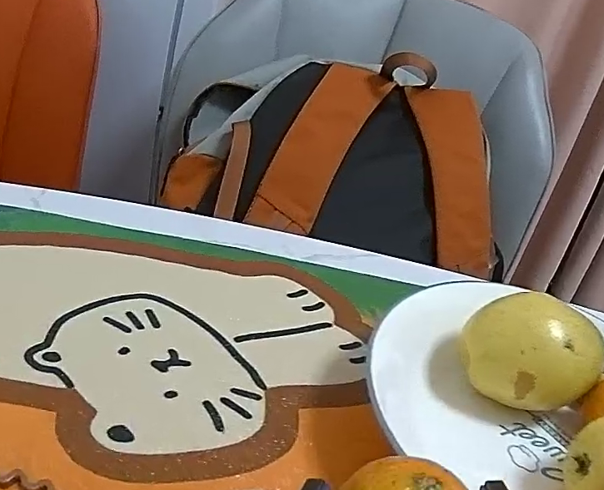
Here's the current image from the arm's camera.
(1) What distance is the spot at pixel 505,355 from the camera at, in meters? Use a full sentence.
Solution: By my estimate, the spot at pixel 505,355 is 0.290 m from the camera.
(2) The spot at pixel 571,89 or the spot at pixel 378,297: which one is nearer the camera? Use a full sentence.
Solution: When the spot at pixel 571,89 and the spot at pixel 378,297 are compared by distance to the camera, the closer is the spot at pixel 378,297.
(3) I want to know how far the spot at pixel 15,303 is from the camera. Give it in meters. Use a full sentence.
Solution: The estimated depth of the spot at pixel 15,303 from the camera is 0.319 m.
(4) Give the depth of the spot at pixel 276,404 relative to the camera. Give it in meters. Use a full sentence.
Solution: Measured from the camera, the spot at pixel 276,404 is 0.295 m away.
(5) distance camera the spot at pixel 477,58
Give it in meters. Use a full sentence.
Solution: Relative to the camera, the spot at pixel 477,58 sits at a depth of 0.745 m.
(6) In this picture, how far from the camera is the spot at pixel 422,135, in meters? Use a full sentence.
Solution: The spot at pixel 422,135 lies at roughly 0.676 m from the camera.
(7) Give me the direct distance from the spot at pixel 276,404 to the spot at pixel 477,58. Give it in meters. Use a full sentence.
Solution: From the spot at pixel 276,404 to the spot at pixel 477,58 it is 0.598 m.
